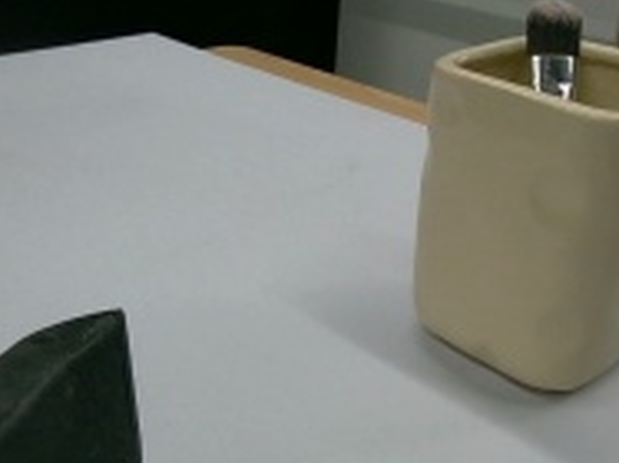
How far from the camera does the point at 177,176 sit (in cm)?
42.5

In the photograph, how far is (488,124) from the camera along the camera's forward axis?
22.3cm

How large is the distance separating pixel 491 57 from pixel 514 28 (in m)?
1.40

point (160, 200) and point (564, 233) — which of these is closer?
point (564, 233)

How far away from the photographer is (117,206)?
15.29 inches

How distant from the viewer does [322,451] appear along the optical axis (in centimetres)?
22.6

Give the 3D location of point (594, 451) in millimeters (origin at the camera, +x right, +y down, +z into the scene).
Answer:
(94, 72, 223)

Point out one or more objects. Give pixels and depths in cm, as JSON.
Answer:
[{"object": "brush", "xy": [554, 44], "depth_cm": 26.7}]

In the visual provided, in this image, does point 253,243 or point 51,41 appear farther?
point 51,41

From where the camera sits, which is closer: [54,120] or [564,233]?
[564,233]

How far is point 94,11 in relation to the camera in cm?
133.5

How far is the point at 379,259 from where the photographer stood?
13.36 inches

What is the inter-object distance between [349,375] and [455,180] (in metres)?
0.08

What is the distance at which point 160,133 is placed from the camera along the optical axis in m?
0.49

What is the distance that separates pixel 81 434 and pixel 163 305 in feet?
0.75

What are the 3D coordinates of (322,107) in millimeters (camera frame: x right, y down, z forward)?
(12, -90, 542)

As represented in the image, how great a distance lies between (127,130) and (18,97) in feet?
0.36

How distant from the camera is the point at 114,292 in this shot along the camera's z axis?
31.3cm
